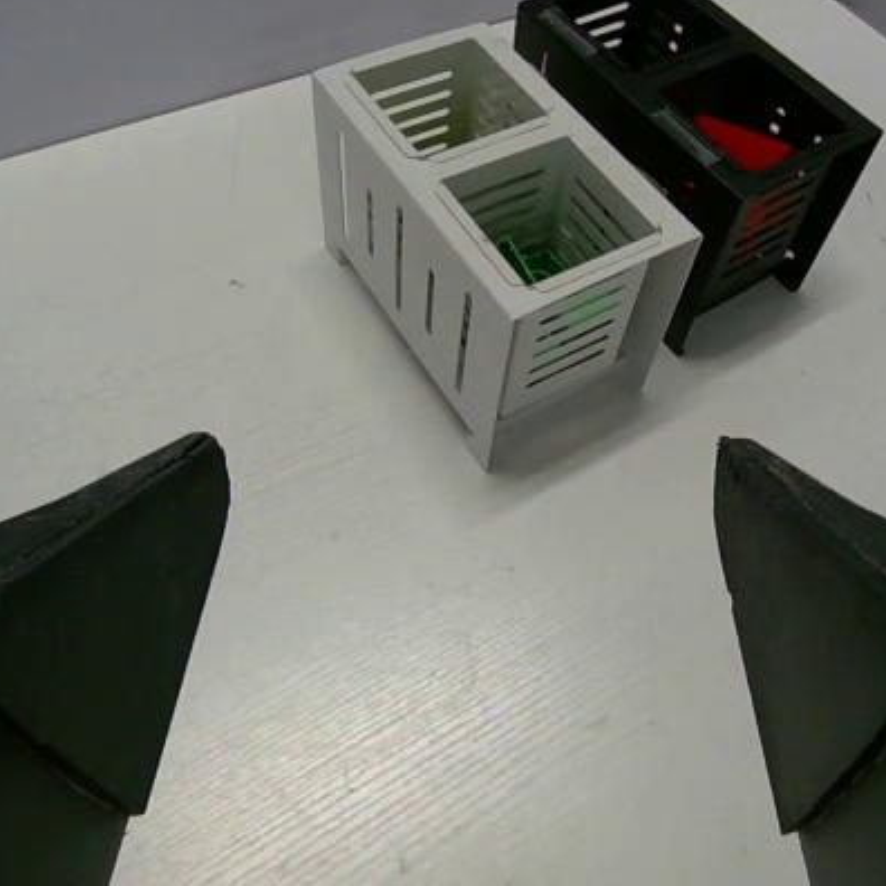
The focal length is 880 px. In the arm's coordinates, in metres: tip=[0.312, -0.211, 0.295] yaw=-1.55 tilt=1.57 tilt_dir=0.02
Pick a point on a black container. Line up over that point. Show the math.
Black container: at (607, 63)
Going straight down, the gripper lands at: (418, 816)
Error right in the image ≈ 0.075 m
Error up in the image ≈ 0.345 m
Image right, in the arm's axes = (cos(yaw), sin(yaw)) = (cos(-1.55), sin(-1.55)) = (0.021, -1.000)
Image up, in the arm's axes = (-sin(yaw), cos(yaw)) = (1.000, 0.021)
Move = error right × image right + error up × image up = 0.075 × (0.021, -1.000) + 0.345 × (1.000, 0.021) = (0.347, -0.068) m
New position = tip + move = (0.312, -0.211) + (0.347, -0.068) = (0.659, -0.279) m
Distance to move = √(0.347² + (-0.068)²) = 0.354 m
Lined up to begin with (within 0.02 m)? 0.354 ≥ 0.02, so no
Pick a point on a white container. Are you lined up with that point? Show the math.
White container: at (453, 157)
Going straight down, the gripper lands at: (418, 816)
Error right in the image ≈ -0.005 m, after correcting for the viewing angle (in raw pixels, the point is right of the landing spot)
Error up in the image ≈ 0.258 m
Image right, in the arm's axes = (cos(yaw), sin(yaw)) = (cos(-1.55), sin(-1.55)) = (0.021, -1.000)
Image up, in the arm's axes = (-sin(yaw), cos(yaw)) = (1.000, 0.021)
Move = error right × image right + error up × image up = -0.005 × (0.021, -1.000) + 0.258 × (1.000, 0.021) = (0.258, 0.010) m
New position = tip + move = (0.312, -0.211) + (0.258, 0.010) = (0.570, -0.201) m
Distance to move = √(0.258² + 0.010²) = 0.258 m
Lined up (within 0.02 m)? 0.258 ≥ 0.02, so no
